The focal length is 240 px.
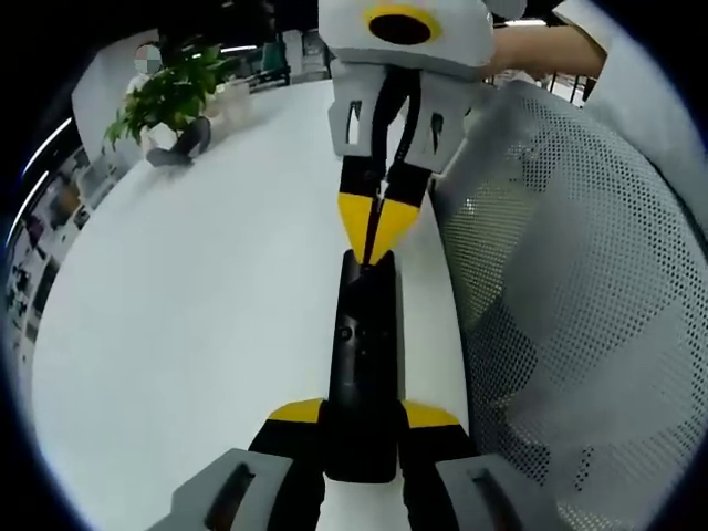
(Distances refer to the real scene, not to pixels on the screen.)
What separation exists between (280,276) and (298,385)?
0.09 m

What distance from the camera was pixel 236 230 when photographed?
0.21 meters

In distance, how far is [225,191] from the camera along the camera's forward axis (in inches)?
10.10

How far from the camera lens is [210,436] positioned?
107 millimetres

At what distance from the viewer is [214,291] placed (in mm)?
170

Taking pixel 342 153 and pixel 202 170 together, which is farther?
pixel 202 170

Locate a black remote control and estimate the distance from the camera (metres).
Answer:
(365, 354), 0.129 metres

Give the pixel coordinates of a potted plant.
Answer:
(166, 94)

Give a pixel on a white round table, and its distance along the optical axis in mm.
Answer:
[199,310], 160 mm

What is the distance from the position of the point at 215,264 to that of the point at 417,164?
7.50 inches

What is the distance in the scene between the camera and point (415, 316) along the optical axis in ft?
0.51

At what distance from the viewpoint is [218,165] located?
31.3cm

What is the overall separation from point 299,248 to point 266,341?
0.08 metres

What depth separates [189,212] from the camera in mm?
238

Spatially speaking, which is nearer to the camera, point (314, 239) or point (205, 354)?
point (205, 354)

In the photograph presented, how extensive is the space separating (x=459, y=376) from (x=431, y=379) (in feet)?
0.06

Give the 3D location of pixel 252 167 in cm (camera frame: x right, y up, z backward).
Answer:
(-17.0, 17.6, -28.7)

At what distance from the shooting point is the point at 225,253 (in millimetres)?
193

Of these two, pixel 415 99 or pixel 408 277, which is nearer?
pixel 415 99

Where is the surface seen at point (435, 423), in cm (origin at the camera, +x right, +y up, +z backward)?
(2.8, -5.6, -8.1)
